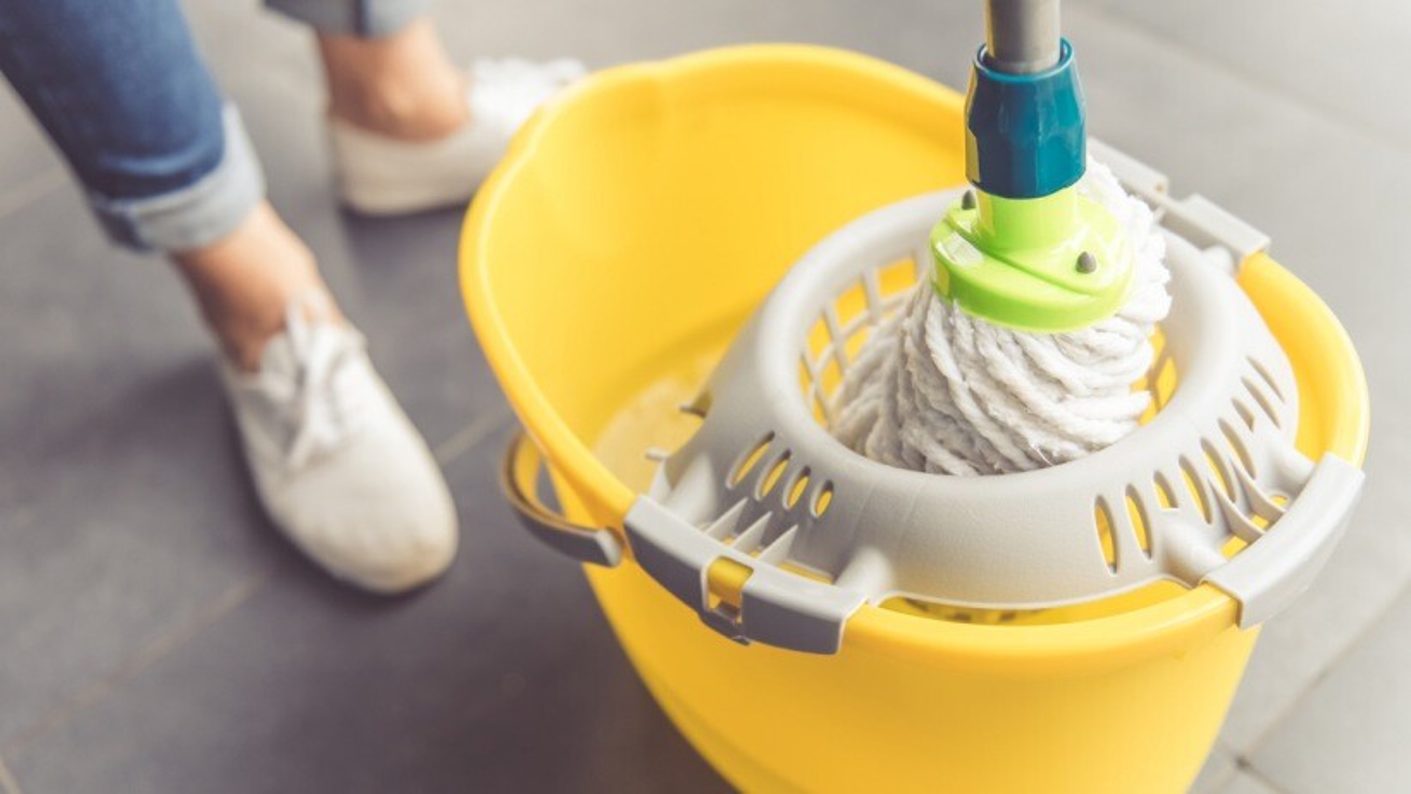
[INFO] estimated depth of the white sneaker seen at (x=341, y=457): 5 feet.
[INFO] depth to the sneaker laces seen at (x=315, y=384): 5 feet.
